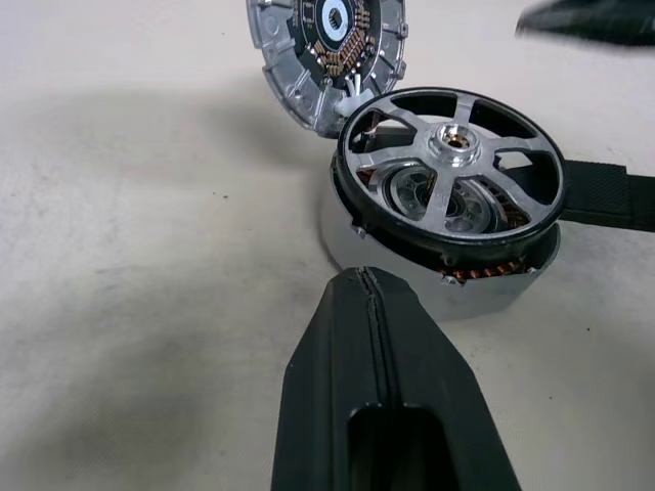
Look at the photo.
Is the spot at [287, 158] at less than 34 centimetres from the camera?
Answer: Yes.
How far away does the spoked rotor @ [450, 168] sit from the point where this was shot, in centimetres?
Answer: Approx. 14.2 centimetres.
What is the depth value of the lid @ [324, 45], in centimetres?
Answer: Approx. 16.0 centimetres.
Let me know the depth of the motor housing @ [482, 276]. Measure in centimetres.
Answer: Approx. 13.1 centimetres.
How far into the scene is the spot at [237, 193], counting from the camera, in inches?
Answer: Approx. 7.2 inches.
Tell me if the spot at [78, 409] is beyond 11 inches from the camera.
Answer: No.
